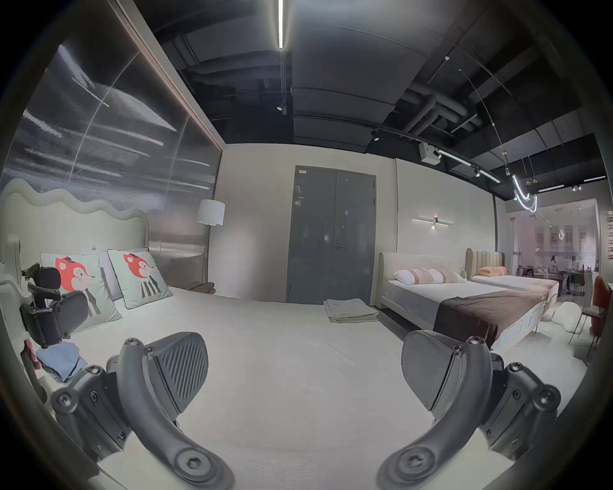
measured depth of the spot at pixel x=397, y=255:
2.79 metres
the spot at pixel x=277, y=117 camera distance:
2.91 metres
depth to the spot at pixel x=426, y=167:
3.06 metres
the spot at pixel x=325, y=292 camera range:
2.90 metres
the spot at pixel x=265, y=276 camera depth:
2.83 metres
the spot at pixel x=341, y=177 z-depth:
2.96 metres
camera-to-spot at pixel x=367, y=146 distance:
2.80 metres
